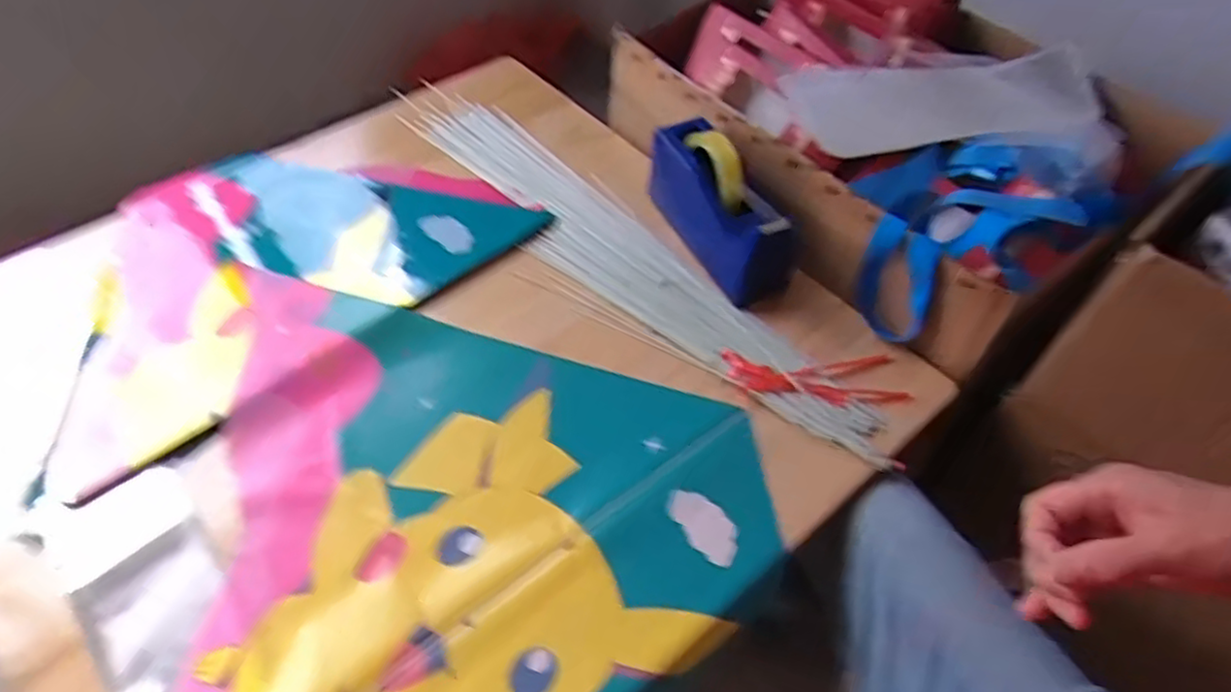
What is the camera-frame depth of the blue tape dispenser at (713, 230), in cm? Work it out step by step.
Edge pixels: (657, 129), (782, 290)
Actual size across the view ≈ 21.9 cm
Size in the image = sqrt((782 - 657)^2 + (290 - 129)^2) = 204 px
Focal length ≈ 690 px
Depth = focal length * actual size / size in the image = 690 * 21.9 / 204 = 74.1 cm
